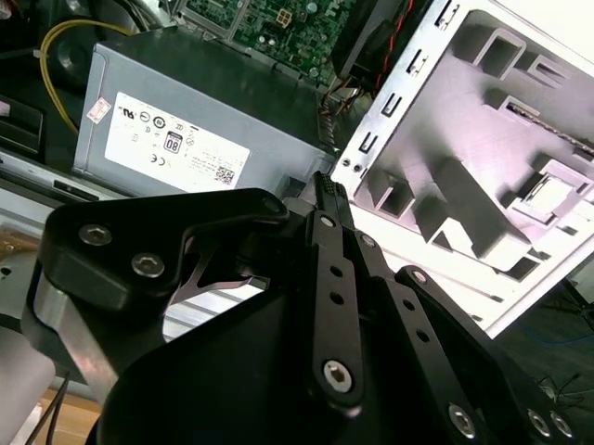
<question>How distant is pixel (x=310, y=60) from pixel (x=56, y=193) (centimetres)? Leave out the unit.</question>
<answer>22.2</answer>
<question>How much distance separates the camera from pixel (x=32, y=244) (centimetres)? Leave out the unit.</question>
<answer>46.2</answer>
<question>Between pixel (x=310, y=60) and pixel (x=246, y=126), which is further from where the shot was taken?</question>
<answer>pixel (x=310, y=60)</answer>
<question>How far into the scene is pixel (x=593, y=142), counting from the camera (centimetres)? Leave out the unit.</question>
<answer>35.5</answer>
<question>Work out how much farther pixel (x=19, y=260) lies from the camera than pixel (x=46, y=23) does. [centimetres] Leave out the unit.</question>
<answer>14.0</answer>
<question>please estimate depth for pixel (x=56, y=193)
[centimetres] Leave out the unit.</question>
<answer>22.1</answer>
